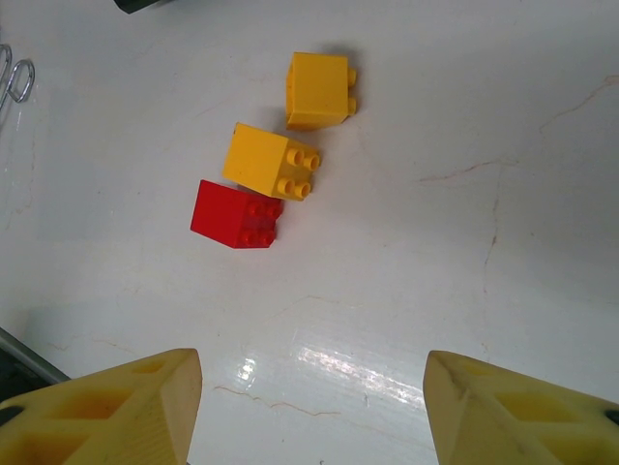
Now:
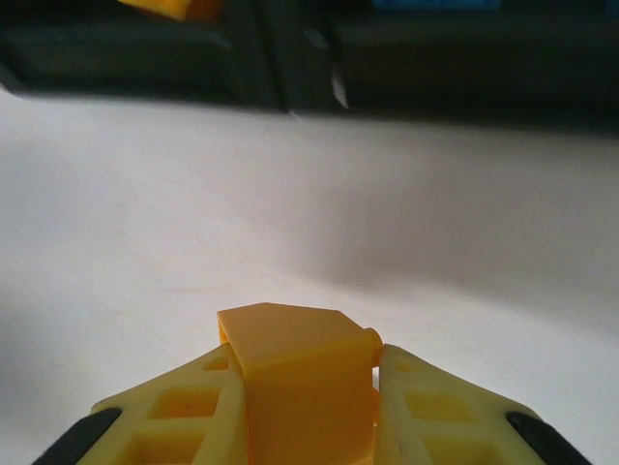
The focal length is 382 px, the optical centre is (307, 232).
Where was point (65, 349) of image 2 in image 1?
[143, 179]
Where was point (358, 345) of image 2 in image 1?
moved
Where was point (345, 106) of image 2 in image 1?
out of view
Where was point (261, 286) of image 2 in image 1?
[248, 86]
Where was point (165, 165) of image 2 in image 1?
[199, 39]
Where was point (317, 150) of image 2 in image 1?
out of view
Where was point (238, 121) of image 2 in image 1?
out of view
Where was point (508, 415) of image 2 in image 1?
on the gripper
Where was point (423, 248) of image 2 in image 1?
[329, 26]
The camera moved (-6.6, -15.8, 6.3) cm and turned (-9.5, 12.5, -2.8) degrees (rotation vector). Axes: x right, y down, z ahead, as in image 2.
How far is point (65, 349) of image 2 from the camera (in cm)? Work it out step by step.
In image 1: (143, 179)
Lens distortion: small
Without the rotation = (143, 179) rotated by (9.5, -12.5, 2.8) degrees = (27, 88)
Disparity in y = 88 - 349 = -261 px
Pixels from centre = 88 - 232 = -144 px
Depth = (focal length * move down - pixels from centre * move ahead) / disparity = (382 * (-15.8) - (-144) * 6.3) / (-261) = (-6035.6 - (-907.2)) / (-261) = -5128.4 / (-261) = 19.6 cm
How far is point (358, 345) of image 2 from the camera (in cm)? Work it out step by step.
In image 1: it moved, so can't triangulate
Depth by eye ~ 8.0 cm
